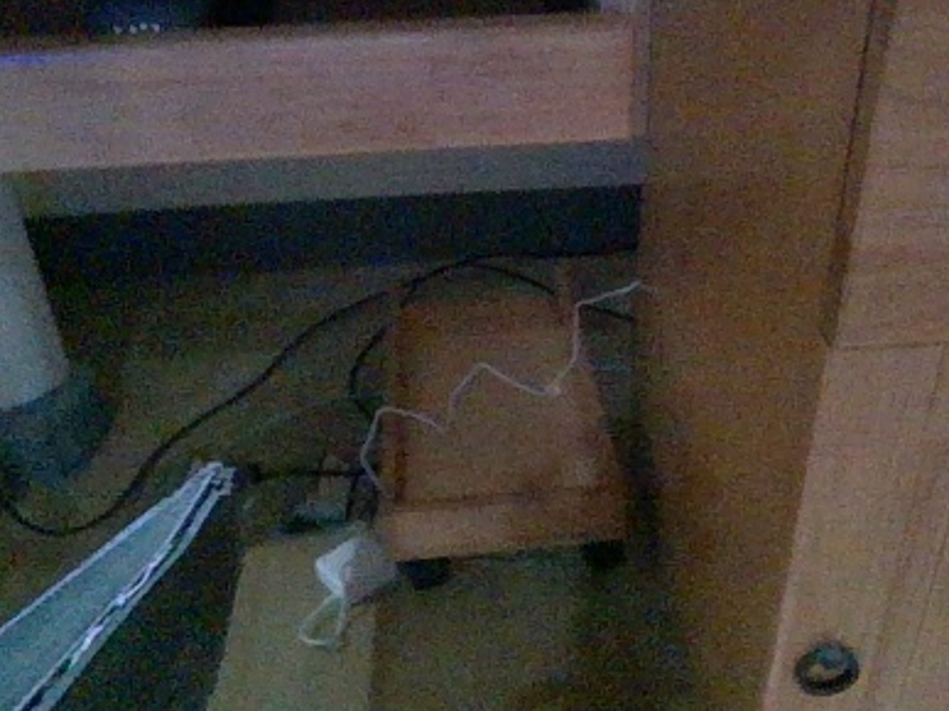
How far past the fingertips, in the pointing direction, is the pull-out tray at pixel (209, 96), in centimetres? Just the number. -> 27.3
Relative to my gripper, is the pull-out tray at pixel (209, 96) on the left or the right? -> left
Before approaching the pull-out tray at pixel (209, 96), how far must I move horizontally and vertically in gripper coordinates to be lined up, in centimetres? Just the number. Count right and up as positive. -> (-13.7, -5.2)
